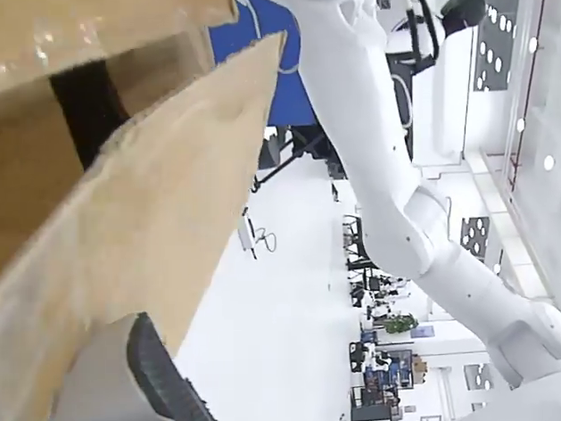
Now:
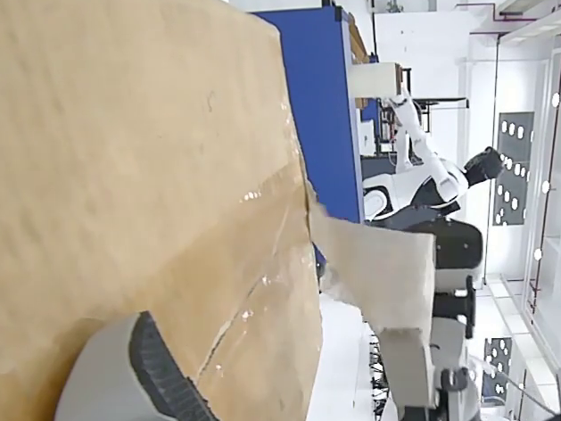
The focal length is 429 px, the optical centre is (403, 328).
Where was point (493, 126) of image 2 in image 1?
out of view
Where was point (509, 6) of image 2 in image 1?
out of view
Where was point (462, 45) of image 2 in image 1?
out of view
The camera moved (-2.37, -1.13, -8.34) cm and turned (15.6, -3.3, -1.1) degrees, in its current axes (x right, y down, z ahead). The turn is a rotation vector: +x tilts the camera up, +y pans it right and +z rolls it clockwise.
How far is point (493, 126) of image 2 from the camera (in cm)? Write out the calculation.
Match in image 1: out of view, so can't triangulate
Depth ≈ 734.4 cm
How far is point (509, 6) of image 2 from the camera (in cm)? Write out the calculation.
Match in image 1: out of view, so can't triangulate
Depth ≈ 684.2 cm
